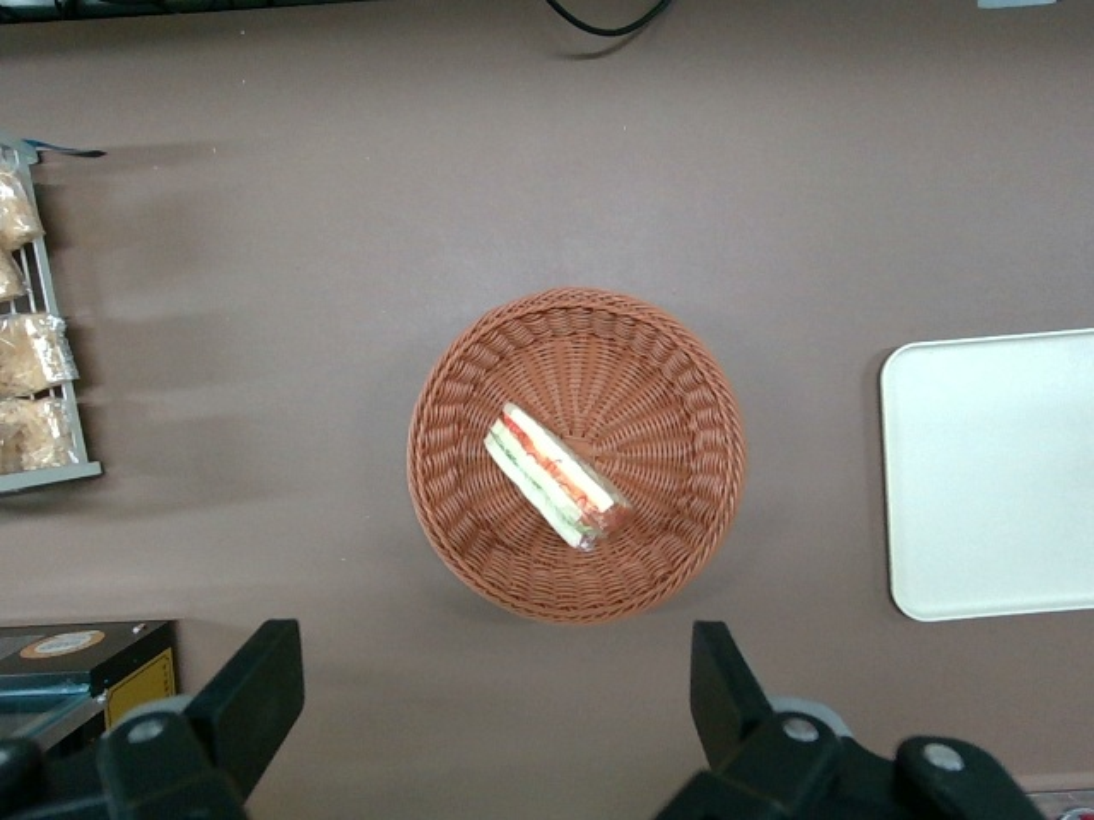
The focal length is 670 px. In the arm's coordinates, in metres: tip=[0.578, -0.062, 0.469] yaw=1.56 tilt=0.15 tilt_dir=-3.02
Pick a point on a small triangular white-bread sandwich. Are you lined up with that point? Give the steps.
Small triangular white-bread sandwich: at (552, 472)
Where the gripper would land: (544, 473)
Gap right in the image ≈ 0.008 m
Gap up in the image ≈ 0.001 m
Image right, in the arm's axes = (cos(yaw), sin(yaw)) = (cos(1.56), sin(1.56)) = (0.011, 1.000)
Image up, in the arm's axes = (-sin(yaw), cos(yaw)) = (-1.000, 0.011)
Move = gap right × image right + gap up × image up = 0.008 × (0.011, 1.000) + 0.001 × (-1.000, 0.011) = (-0.001, 0.008) m
Goal = tip + move = (0.578, -0.062) + (-0.001, 0.008) = (0.577, -0.054) m
Distance to move = √((-0.001)² + 0.008²) = 0.008 m
Lined up (within 0.02 m)? 0.008 < 0.02, so yes
